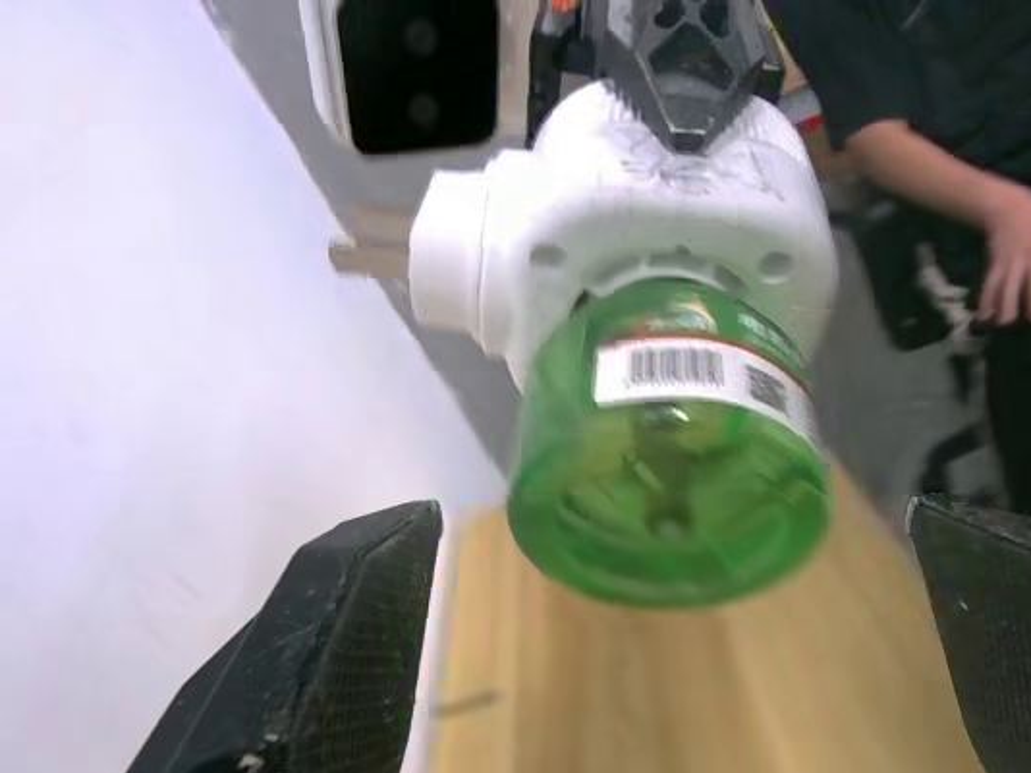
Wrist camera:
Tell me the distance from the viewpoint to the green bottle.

4.0 inches

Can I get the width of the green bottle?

1.6 inches

